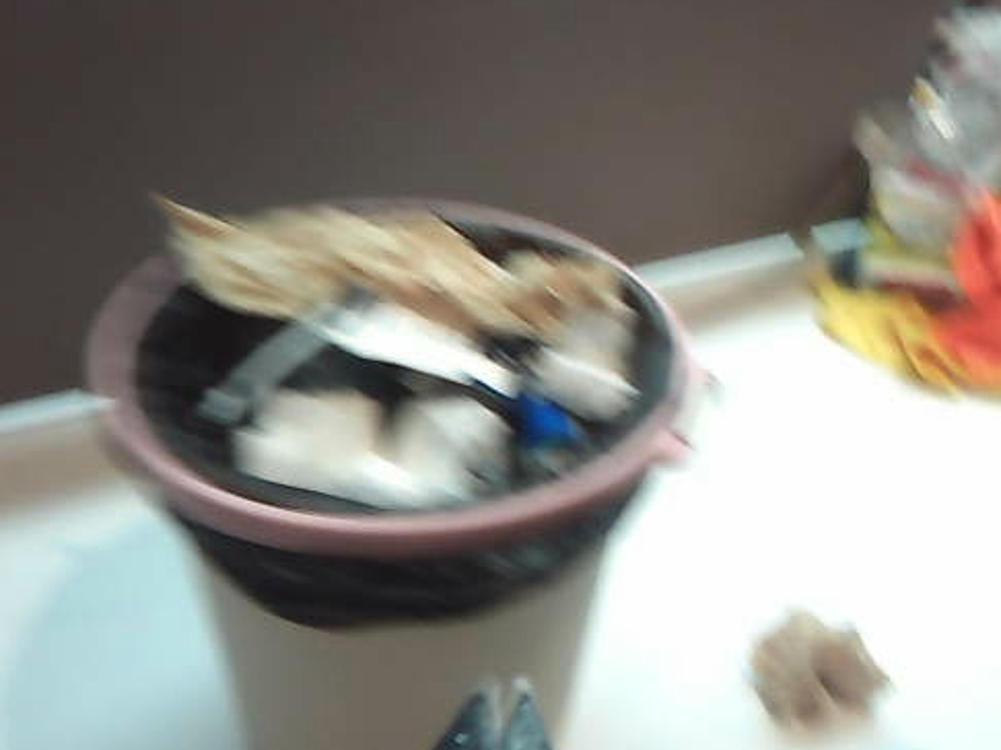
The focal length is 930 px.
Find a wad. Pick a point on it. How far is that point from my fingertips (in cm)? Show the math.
Where the fingertips would meet: at (502, 729), depth ≈ 9.5 cm
Wad: at (818, 668), depth ≈ 57.4 cm
Forward = object depth − fingertip depth = 57.4 − 9.5 = 47.9 cm
Right of the fingertips ≈ 14.7 cm
Down from the fingertips ≈ 15.4 cm
Total distance = √(forward² + right² + down²) = √(47.9² + 14.7² + 15.4²) = 52.4 cm
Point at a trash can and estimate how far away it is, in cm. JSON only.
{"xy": [390, 476], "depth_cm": 38.5}
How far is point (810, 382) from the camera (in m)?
0.87
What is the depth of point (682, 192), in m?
0.94
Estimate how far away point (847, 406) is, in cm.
84.5
